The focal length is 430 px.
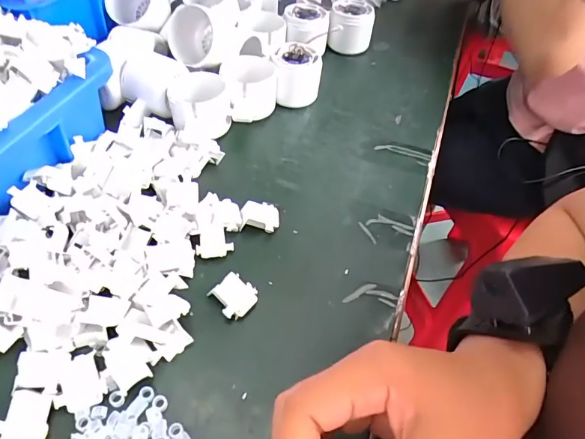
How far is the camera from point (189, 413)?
271 mm

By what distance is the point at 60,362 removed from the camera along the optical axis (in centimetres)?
28.0

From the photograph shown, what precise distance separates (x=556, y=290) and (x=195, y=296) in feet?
0.770

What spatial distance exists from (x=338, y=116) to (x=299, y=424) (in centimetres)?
37.3

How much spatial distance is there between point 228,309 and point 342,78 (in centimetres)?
35.0

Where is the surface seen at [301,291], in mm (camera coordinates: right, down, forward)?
(7, 56, 339)

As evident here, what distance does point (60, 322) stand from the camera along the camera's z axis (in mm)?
292

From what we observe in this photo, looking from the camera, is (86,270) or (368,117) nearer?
(86,270)

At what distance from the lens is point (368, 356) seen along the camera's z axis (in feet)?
0.679

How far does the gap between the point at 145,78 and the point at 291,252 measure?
23.2 centimetres

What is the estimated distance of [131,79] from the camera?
43.1 cm

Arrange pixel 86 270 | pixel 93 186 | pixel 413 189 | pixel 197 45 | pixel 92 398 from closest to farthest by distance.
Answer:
pixel 92 398 → pixel 86 270 → pixel 93 186 → pixel 413 189 → pixel 197 45

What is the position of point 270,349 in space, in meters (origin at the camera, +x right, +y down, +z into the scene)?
(-0.015, 0.091, 0.305)

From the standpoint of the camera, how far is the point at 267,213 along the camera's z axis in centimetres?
37.2

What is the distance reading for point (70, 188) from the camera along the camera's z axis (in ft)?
1.140

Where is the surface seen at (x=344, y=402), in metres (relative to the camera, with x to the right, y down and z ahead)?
(0.022, 0.079, 0.188)

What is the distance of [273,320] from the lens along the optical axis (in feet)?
1.048

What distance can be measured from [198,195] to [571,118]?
0.650 meters

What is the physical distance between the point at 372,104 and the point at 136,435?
409 millimetres

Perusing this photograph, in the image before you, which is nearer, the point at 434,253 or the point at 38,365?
the point at 38,365

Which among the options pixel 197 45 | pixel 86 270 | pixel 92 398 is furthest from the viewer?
pixel 197 45

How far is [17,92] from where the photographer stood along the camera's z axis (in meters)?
0.325
